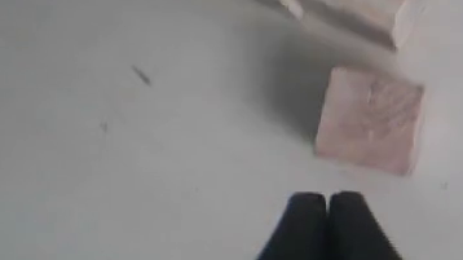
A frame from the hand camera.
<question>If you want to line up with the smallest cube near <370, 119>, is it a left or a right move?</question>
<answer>Right</answer>
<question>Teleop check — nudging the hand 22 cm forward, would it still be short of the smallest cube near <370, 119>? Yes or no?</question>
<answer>No</answer>
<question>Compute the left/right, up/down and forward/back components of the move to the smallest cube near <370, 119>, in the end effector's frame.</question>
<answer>1.8 cm to the right, 3.5 cm down and 12.6 cm forward</answer>
